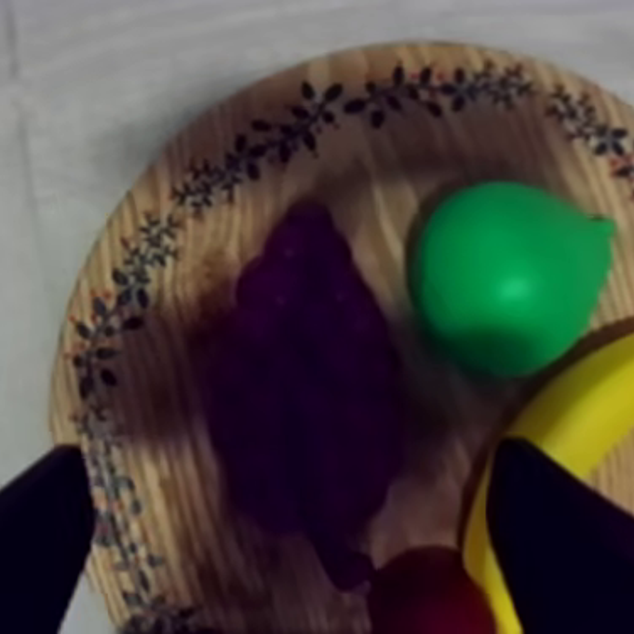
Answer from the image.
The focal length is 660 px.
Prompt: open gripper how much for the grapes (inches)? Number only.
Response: 2.5

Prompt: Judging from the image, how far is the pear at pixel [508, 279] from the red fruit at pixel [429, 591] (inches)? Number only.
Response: 4.4

